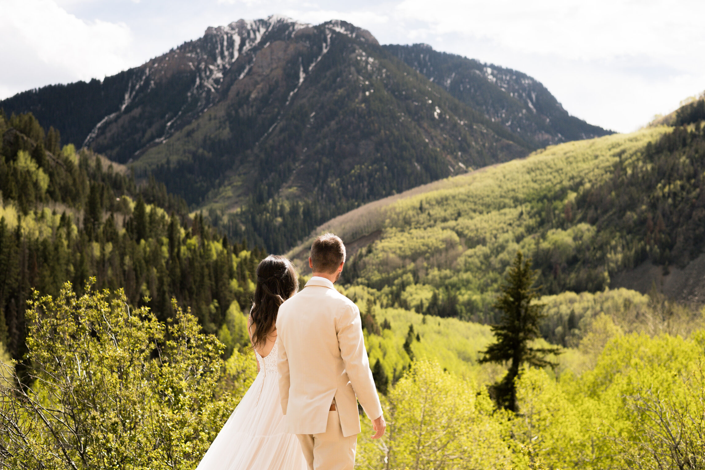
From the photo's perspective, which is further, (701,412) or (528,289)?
(528,289)

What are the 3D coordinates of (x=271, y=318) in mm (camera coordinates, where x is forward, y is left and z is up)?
(7140, 1178, -1220)

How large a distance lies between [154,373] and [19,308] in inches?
2904

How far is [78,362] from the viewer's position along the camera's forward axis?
13.2m

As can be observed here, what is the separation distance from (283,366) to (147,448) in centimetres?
738

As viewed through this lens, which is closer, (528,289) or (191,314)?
(191,314)

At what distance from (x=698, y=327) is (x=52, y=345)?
8324 cm

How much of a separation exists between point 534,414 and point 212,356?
88.6 feet

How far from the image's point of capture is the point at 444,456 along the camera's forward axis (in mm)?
25324

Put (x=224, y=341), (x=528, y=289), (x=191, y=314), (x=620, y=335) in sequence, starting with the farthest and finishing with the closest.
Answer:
(x=224, y=341)
(x=620, y=335)
(x=528, y=289)
(x=191, y=314)

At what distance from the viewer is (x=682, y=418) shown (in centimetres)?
1750

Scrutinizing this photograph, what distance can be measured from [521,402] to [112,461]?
97.7ft

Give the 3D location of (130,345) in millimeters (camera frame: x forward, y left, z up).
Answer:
(13221, 5914, -2961)

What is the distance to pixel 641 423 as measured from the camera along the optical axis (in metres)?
27.7

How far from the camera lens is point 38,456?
11576mm

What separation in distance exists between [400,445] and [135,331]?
17335 mm

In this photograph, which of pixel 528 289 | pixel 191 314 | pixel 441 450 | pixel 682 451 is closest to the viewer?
pixel 191 314

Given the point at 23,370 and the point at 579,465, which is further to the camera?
the point at 579,465

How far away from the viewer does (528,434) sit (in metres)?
32.7

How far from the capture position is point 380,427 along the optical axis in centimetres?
586

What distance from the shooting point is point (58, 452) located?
13.7m

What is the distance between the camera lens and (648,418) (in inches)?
1101

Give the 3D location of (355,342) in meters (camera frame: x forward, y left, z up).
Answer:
(5.62, -0.04, -1.24)
